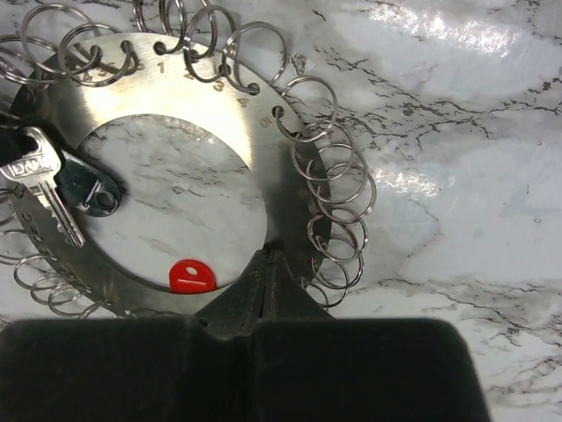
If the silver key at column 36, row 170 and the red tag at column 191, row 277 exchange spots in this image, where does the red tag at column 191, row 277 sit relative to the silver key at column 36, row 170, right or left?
left
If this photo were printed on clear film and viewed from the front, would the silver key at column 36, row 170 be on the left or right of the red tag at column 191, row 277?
left
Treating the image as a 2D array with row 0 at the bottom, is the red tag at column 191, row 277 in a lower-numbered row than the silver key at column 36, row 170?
yes
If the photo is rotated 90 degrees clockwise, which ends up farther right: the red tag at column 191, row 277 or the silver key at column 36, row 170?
the silver key
